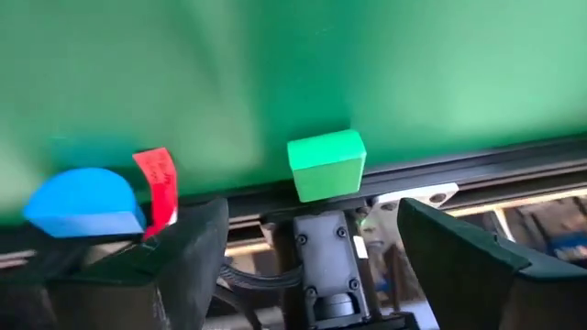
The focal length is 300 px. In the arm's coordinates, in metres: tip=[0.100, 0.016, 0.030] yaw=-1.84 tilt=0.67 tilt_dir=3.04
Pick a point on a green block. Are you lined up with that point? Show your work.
Green block: pixel (326, 164)
Spot straight below the gripper: (302, 115)
Error right in the image ≈ 0.008 m
Error up in the image ≈ -0.015 m
Image right, in the arm's axes = (cos(yaw), sin(yaw)) = (cos(-1.84), sin(-1.84)) = (-0.266, -0.964)
Image up, in the arm's axes = (-sin(yaw), cos(yaw)) = (0.964, -0.266)
Move = error right · image right + error up · image up = 0.008 · (-0.266, -0.964) + (-0.015) · (0.964, -0.266) = (-0.017, -0.004) m
Goal = tip + move = (0.100, 0.016) + (-0.017, -0.004) = (0.083, 0.012) m
Distance to move = √((-0.017)² + (-0.004)²) = 0.017 m
Lined up (within 0.02 m)? 0.017 < 0.02, so yes
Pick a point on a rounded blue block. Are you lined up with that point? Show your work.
Rounded blue block: pixel (84, 202)
Spot straight below the gripper: (302, 115)
Error right in the image ≈ -0.100 m
Error up in the image ≈ -0.016 m
Image right, in the arm's axes = (cos(yaw), sin(yaw)) = (cos(-1.84), sin(-1.84)) = (-0.266, -0.964)
Image up, in the arm's axes = (-sin(yaw), cos(yaw)) = (0.964, -0.266)
Move = error right · image right + error up · image up = -0.100 · (-0.266, -0.964) + (-0.016) · (0.964, -0.266) = (0.011, 0.101) m
Goal = tip + move = (0.100, 0.016) + (0.011, 0.101) = (0.111, 0.117) m
Distance to move = √(0.011² + 0.101²) = 0.102 m
Lined up (within 0.02 m)? 0.102 ≥ 0.02, so no
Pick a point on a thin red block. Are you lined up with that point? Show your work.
Thin red block: pixel (157, 181)
Spot straight below the gripper: (302, 115)
Error right in the image ≈ -0.073 m
Error up in the image ≈ -0.024 m
Image right, in the arm's axes = (cos(yaw), sin(yaw)) = (cos(-1.84), sin(-1.84)) = (-0.266, -0.964)
Image up, in the arm's axes = (-sin(yaw), cos(yaw)) = (0.964, -0.266)
Move = error right · image right + error up · image up = -0.073 · (-0.266, -0.964) + (-0.024) · (0.964, -0.266) = (-0.004, 0.077) m
Goal = tip + move = (0.100, 0.016) + (-0.004, 0.077) = (0.096, 0.093) m
Distance to move = √((-0.004)² + 0.077²) = 0.077 m
Lined up (within 0.02 m)? 0.077 ≥ 0.02, so no
